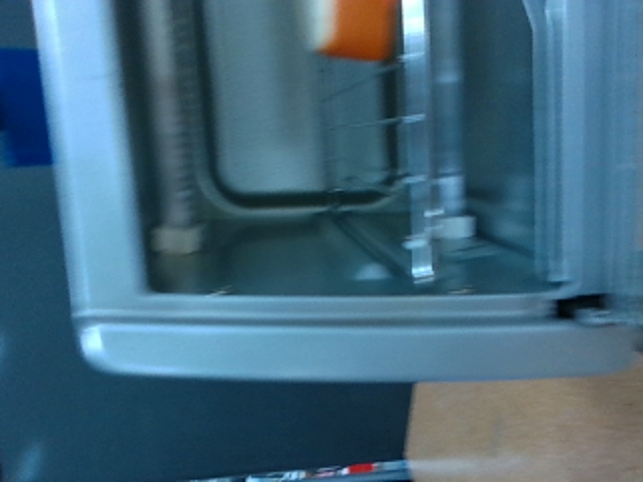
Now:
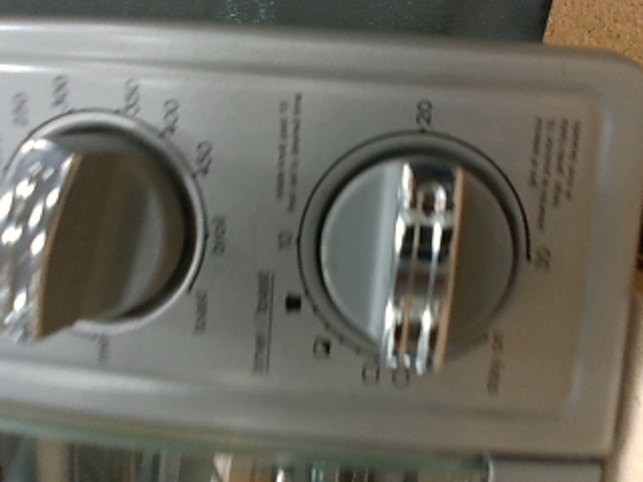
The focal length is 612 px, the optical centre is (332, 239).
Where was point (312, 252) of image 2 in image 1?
out of view
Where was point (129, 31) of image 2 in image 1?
out of view
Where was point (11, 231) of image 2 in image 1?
out of view
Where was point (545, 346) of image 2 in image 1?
out of view
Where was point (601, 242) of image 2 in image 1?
out of view
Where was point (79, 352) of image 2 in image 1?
out of view
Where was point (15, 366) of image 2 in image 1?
out of view
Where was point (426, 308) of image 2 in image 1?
out of view
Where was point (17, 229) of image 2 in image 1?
out of view
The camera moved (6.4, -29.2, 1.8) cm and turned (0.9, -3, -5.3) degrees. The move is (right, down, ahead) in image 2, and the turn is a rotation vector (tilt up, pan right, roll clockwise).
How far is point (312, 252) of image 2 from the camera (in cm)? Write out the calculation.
In image 1: out of view, so can't triangulate
Estimated depth ≈ 11.6 cm
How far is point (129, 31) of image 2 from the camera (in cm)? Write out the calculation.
In image 1: out of view, so can't triangulate
Estimated depth ≈ 11.5 cm
